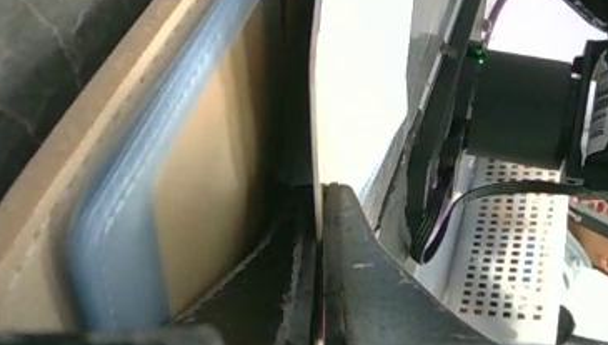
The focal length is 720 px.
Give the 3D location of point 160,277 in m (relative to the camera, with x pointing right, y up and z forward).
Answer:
(-0.017, -0.012, 0.087)

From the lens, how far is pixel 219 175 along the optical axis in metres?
0.100

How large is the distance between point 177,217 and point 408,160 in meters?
0.254

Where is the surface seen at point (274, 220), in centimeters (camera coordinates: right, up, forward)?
(-0.5, -0.8, 12.5)

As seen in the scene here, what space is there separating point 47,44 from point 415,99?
26.7 cm

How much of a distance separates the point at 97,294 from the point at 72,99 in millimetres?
20

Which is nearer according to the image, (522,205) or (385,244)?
(385,244)

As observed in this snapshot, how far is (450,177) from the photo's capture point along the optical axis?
36.5 centimetres

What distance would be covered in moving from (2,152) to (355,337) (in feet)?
0.129

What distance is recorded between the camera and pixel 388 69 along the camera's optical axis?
17.5 cm

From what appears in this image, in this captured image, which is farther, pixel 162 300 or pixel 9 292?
pixel 162 300

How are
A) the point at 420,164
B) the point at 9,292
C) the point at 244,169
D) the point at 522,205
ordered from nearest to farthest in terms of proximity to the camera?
1. the point at 9,292
2. the point at 244,169
3. the point at 420,164
4. the point at 522,205

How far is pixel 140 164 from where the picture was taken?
0.075 m

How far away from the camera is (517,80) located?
38.4 centimetres

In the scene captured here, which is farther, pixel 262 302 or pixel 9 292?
pixel 262 302

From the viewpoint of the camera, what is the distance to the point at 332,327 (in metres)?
0.081

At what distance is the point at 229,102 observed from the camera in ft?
0.322

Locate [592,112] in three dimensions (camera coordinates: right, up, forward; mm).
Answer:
(153, 32, 375)

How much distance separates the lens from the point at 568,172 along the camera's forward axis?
0.376 m

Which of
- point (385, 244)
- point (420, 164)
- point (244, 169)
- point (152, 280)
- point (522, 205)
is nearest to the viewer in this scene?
point (152, 280)

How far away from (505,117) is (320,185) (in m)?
0.276

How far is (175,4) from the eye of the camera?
8.2 cm

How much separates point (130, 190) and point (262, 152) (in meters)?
0.047
